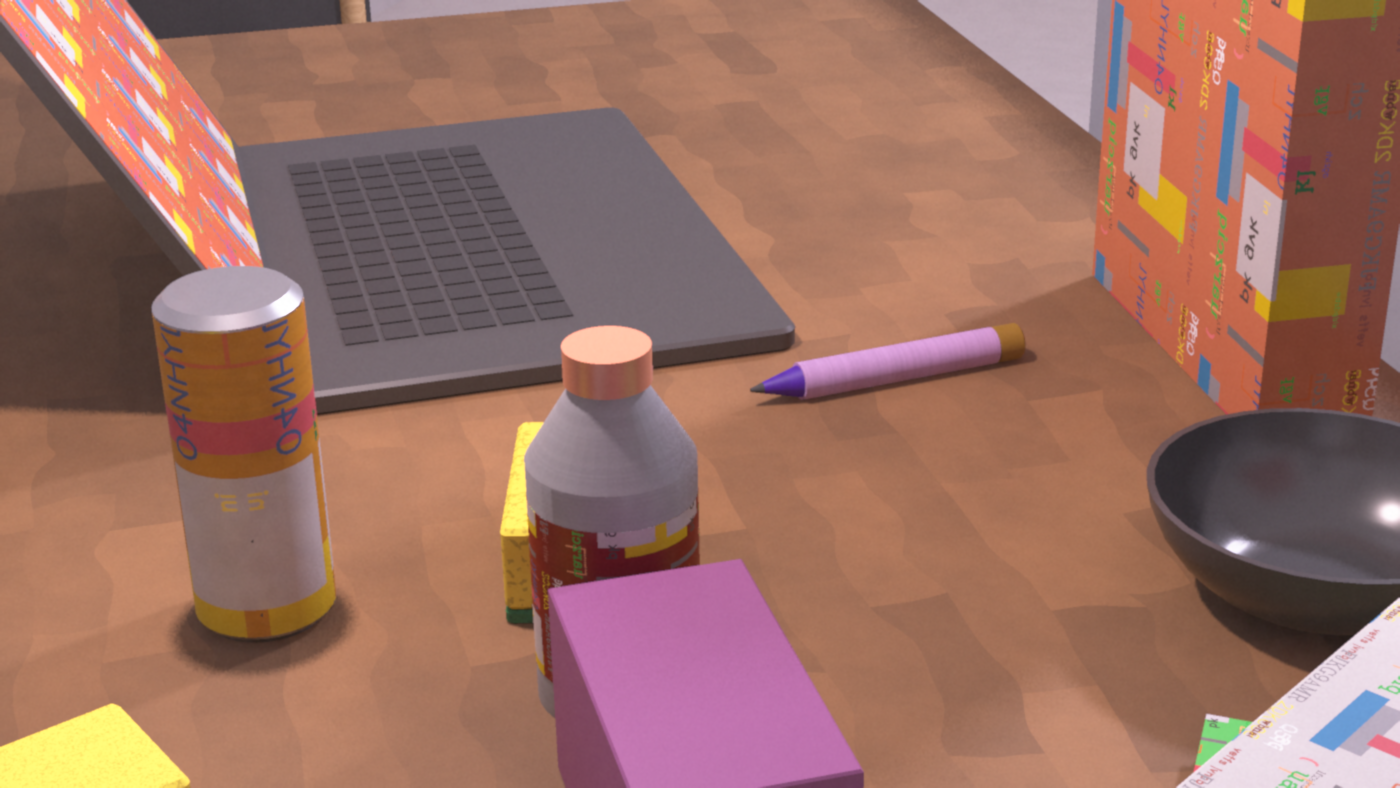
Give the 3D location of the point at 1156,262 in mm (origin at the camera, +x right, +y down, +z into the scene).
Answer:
(218, -63, 990)

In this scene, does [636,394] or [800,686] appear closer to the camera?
[800,686]

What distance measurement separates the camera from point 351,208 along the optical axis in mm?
1145

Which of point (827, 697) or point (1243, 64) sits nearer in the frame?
point (827, 697)

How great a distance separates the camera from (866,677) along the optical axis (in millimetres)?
747

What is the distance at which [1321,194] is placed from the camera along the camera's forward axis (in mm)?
856

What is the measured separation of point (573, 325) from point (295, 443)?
273 millimetres

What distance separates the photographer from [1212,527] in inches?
32.21

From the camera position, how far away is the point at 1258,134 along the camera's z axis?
34.19 inches

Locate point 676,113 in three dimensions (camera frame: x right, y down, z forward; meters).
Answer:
(-0.015, -0.180, 1.324)

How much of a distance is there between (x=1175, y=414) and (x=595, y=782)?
1.331 feet

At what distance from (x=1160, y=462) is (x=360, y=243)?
477 mm

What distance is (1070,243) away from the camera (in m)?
1.116

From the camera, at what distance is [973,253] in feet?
3.627

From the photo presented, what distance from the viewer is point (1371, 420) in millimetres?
827

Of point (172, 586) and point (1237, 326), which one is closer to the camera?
point (172, 586)

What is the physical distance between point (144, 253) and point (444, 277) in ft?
0.612
